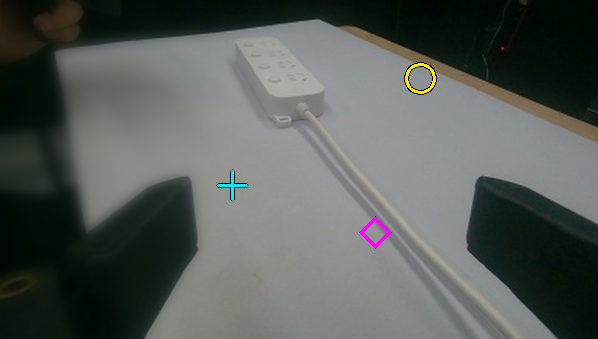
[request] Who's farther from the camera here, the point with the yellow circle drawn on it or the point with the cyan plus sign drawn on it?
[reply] The point with the yellow circle drawn on it.
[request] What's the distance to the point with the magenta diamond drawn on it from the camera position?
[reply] Roughly 23.4 centimetres.
